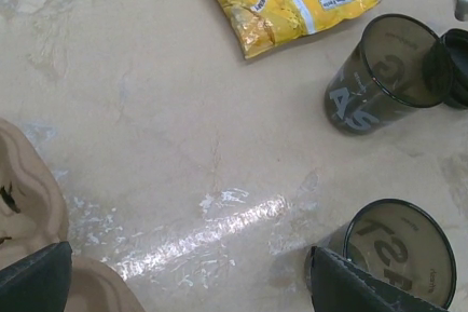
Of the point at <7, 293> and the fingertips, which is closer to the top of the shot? The fingertips are closer to the top edge than the point at <7, 293>.
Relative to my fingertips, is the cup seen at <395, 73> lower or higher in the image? In the image, the cup seen at <395, 73> appears higher than the fingertips.
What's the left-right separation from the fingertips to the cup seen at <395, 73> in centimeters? 18.6 cm right.
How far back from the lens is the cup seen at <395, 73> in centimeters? I'd estimate 40.2 cm.
